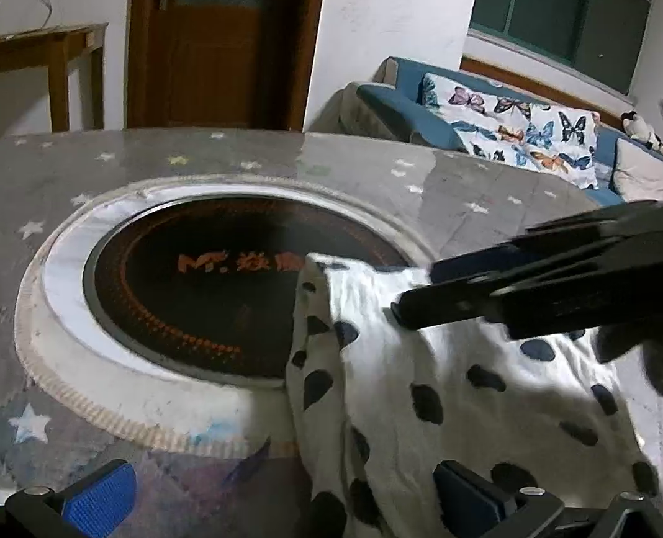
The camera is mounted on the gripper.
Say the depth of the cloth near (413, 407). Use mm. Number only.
176
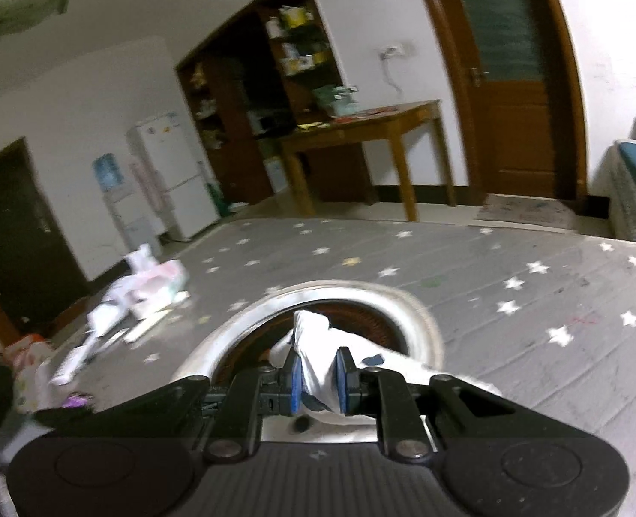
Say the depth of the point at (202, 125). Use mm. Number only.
3530
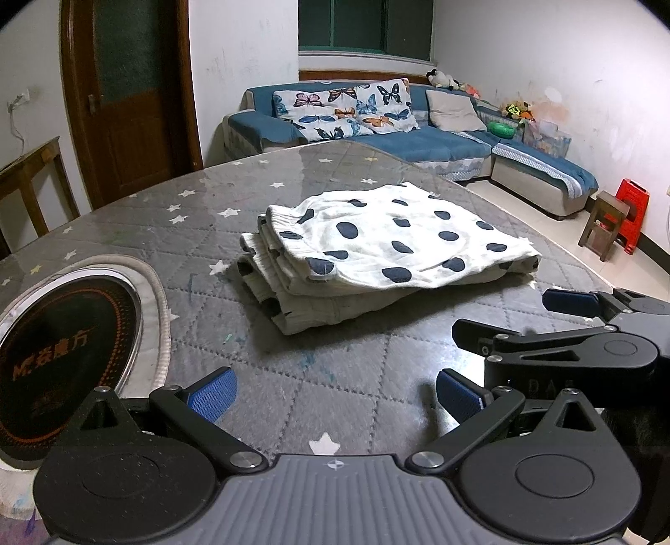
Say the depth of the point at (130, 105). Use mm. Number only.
1485
